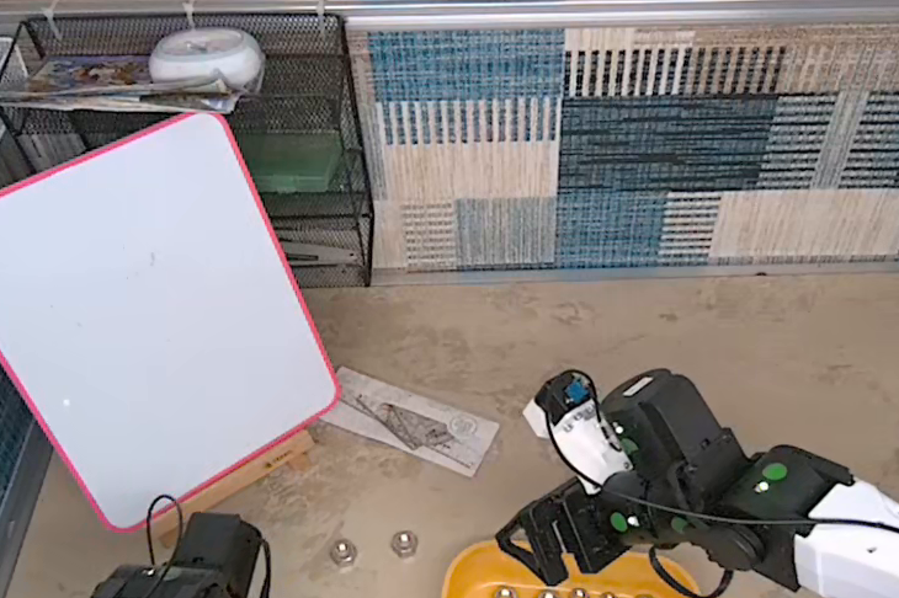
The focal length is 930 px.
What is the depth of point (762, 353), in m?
1.15
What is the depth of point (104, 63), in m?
0.96
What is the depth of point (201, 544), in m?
0.71
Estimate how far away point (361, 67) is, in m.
1.03
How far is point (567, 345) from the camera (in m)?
1.17
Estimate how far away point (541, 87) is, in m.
1.06
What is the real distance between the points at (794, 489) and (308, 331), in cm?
57.5
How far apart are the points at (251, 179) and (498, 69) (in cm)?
30.8
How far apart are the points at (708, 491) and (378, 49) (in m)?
0.64
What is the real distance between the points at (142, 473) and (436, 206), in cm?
48.8
